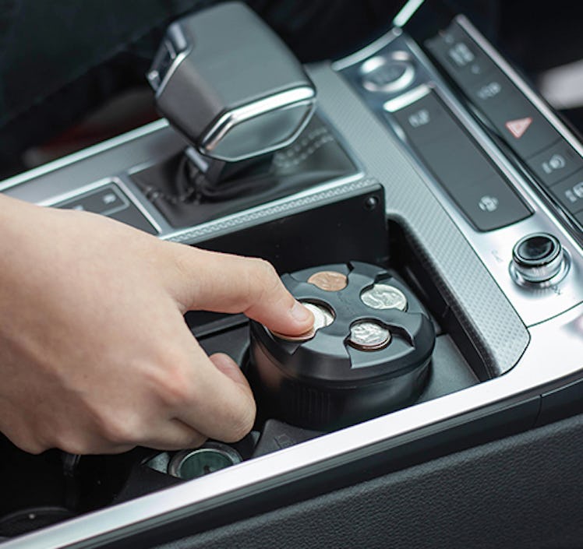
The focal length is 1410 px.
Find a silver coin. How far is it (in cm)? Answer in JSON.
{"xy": [319, 322], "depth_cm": 60.7}
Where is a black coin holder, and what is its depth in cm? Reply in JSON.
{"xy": [337, 363], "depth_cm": 58.7}
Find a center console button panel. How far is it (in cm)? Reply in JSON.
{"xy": [460, 164], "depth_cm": 69.7}
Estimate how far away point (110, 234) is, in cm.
58.0
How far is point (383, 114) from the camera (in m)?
0.74
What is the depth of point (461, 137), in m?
0.71
